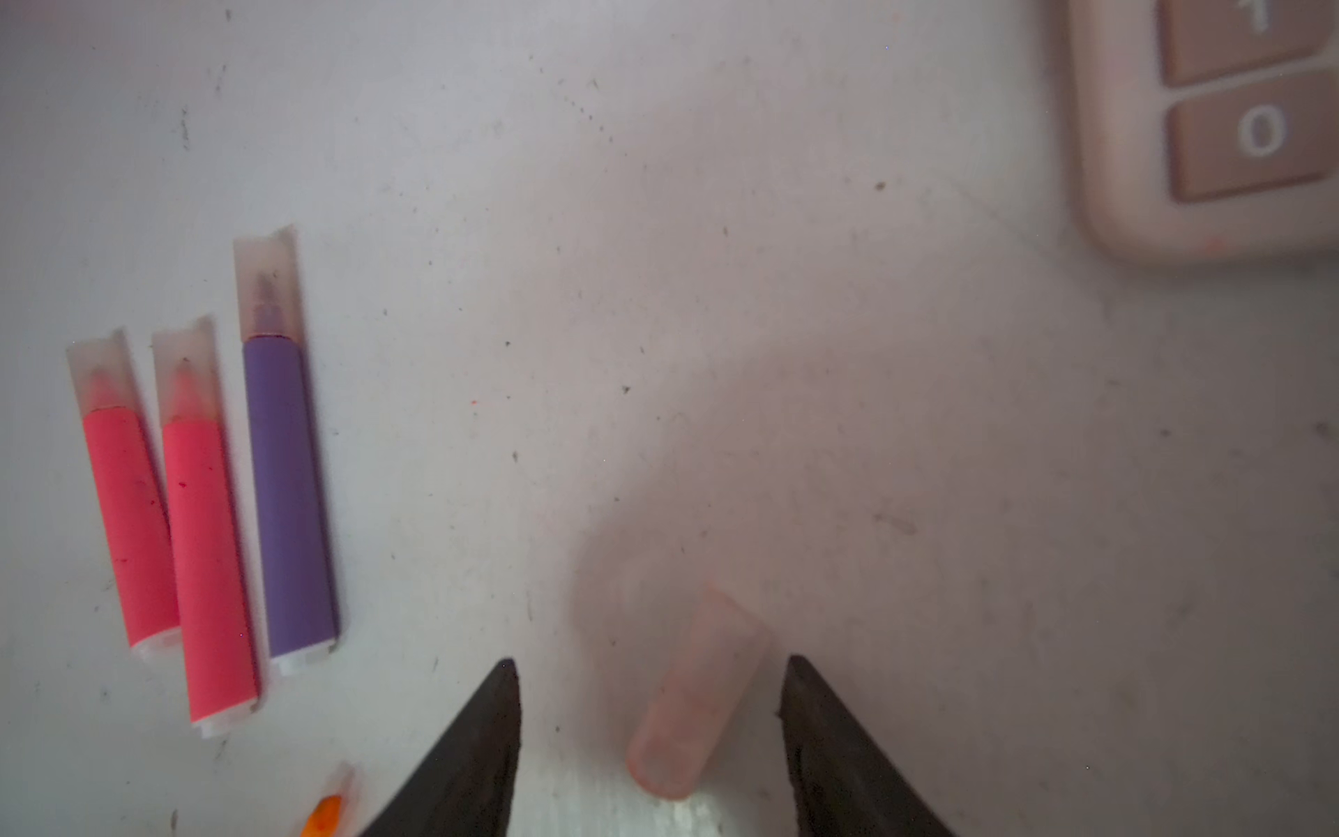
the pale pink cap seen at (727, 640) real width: 1.6 centimeters
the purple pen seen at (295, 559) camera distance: 13.8 centimeters
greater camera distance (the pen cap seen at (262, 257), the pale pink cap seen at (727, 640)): the pen cap
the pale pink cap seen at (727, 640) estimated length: 4.5 centimeters
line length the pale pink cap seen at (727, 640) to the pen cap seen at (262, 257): 19.2 centimeters
